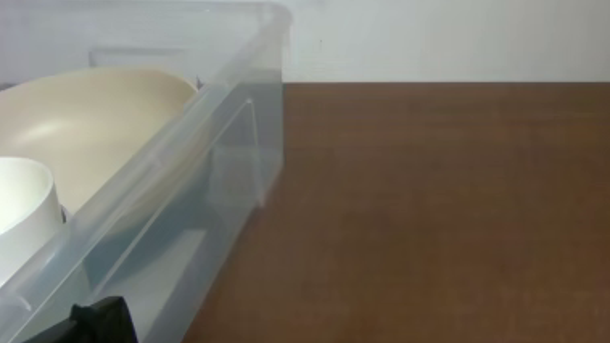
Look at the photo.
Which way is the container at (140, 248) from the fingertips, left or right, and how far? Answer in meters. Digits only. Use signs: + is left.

0.108

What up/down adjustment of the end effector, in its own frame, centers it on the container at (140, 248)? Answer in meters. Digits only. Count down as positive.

0.069

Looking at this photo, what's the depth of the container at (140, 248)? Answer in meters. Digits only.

0.228

